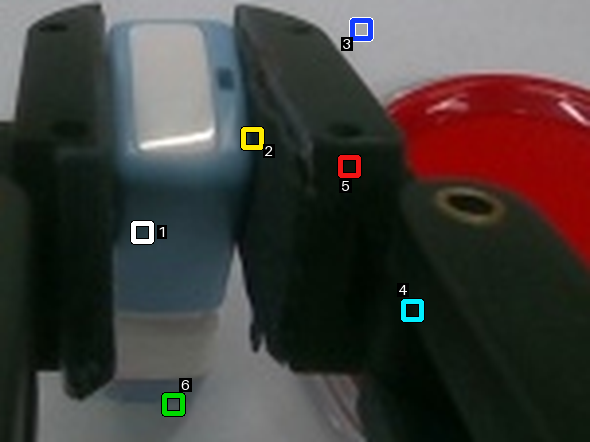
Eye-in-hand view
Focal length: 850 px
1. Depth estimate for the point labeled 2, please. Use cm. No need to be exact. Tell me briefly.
Depth: 10 centimeters.
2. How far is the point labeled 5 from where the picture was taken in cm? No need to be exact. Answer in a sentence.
The depth is 8 centimeters.
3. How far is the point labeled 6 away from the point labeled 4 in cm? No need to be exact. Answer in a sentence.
It comes to 6 centimeters.
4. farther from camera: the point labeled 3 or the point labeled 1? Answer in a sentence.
The point labeled 3 sits farther back.
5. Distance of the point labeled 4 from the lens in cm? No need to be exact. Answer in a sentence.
That's 8 centimeters.
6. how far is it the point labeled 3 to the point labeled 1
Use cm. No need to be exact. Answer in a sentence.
I get 9 centimeters.
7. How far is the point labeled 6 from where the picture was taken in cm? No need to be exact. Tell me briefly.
Approximately 13 centimeters.
